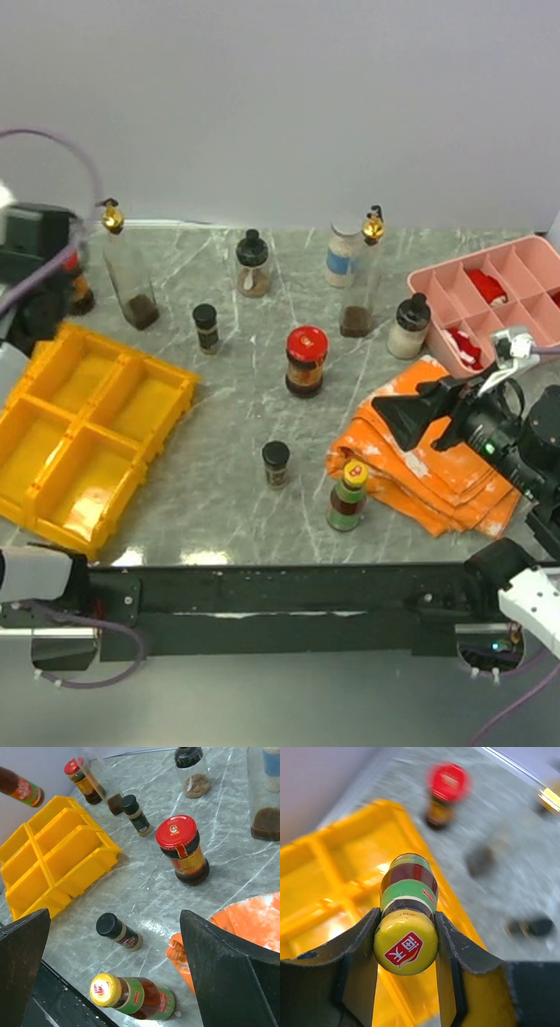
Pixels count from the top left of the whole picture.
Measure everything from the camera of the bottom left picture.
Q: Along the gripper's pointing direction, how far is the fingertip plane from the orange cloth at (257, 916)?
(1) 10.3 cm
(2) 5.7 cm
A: 1
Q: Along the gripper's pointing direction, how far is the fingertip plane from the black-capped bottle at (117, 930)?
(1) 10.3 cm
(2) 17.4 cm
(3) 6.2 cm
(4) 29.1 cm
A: 1
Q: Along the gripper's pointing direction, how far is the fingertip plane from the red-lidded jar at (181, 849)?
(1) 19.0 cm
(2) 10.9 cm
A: 1
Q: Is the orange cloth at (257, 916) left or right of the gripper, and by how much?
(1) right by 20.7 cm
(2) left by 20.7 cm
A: 1
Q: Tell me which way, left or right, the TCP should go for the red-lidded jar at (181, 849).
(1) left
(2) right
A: 2
